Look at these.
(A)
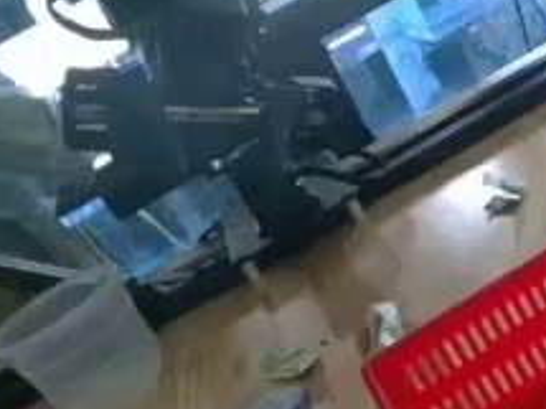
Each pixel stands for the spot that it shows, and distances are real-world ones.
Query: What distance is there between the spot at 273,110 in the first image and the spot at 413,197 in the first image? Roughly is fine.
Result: approx. 6 in
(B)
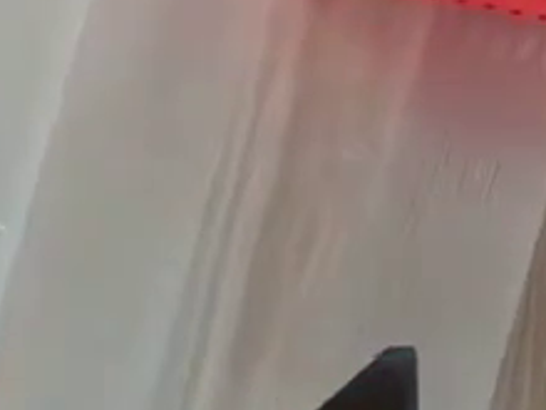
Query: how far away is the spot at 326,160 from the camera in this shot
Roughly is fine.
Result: approx. 9 in
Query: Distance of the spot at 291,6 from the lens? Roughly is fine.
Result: approx. 9 in
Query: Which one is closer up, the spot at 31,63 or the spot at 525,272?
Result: the spot at 525,272
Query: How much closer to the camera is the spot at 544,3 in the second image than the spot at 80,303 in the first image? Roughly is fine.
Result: 19 in
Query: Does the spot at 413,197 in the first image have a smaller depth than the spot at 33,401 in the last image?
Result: nope
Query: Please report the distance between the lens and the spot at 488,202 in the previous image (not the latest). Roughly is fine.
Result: approx. 24 in
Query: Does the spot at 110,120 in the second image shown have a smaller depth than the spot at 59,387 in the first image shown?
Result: yep
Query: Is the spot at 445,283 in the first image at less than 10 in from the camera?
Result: nope
